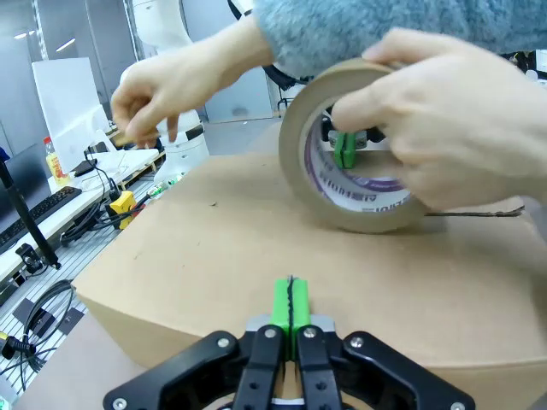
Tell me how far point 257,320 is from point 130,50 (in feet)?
12.202

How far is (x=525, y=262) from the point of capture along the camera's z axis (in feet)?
0.502

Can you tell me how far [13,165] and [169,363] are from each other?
1054 mm

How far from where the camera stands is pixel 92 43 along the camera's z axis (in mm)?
2376

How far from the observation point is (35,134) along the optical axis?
6.582 feet

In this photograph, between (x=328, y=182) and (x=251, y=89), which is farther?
(x=251, y=89)

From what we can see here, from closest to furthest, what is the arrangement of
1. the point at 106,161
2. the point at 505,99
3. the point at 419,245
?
the point at 505,99 → the point at 419,245 → the point at 106,161

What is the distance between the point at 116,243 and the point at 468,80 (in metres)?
0.282

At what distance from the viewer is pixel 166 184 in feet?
2.547

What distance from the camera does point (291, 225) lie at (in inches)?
9.24

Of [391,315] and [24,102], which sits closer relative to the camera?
[391,315]

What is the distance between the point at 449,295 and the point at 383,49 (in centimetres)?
14.8

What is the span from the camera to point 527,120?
96mm

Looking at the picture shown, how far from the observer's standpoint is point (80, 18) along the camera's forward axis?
2131 mm

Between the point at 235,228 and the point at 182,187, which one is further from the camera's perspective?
the point at 182,187

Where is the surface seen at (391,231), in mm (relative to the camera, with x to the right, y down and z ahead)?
(83, 13, 206)

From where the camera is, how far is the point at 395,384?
3.07 inches

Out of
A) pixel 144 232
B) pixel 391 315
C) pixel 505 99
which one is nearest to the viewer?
pixel 505 99

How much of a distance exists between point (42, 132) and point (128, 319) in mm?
2806

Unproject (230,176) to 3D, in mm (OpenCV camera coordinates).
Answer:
(-47, -38, 323)

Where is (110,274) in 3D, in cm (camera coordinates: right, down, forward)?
(-12.8, 4.9, 21.3)

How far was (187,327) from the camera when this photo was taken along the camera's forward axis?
16.5 cm

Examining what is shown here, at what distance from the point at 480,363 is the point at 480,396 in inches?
1.63
